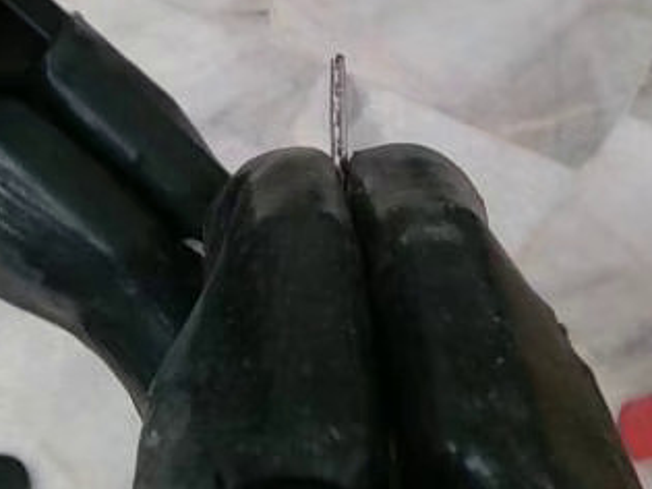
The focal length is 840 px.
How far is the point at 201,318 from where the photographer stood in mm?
66

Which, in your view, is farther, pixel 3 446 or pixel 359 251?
pixel 3 446

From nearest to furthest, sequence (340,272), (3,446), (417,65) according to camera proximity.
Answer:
(340,272) → (3,446) → (417,65)

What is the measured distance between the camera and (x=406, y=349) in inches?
2.51

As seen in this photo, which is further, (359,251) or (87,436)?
(87,436)

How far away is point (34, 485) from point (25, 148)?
0.725m

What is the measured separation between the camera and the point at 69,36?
132 mm

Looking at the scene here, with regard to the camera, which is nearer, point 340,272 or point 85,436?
point 340,272

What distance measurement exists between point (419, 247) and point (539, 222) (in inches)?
35.18

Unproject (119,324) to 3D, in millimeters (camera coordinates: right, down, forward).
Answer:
(-27, 10, 112)

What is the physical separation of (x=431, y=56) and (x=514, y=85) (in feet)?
0.357

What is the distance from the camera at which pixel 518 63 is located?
1034mm

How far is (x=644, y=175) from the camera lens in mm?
973

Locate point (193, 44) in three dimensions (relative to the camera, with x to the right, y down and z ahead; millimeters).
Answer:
(-165, -248, 1010)

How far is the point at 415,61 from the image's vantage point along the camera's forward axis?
3.353 feet

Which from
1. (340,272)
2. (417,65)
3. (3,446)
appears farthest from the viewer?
(417,65)

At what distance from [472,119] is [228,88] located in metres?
0.295

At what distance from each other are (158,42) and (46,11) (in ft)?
2.999

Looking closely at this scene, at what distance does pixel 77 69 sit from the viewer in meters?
0.129

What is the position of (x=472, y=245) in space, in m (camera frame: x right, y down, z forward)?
(0.012, 0.000, 0.070)

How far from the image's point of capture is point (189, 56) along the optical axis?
39.40 inches

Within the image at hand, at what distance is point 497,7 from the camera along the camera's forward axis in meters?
1.078
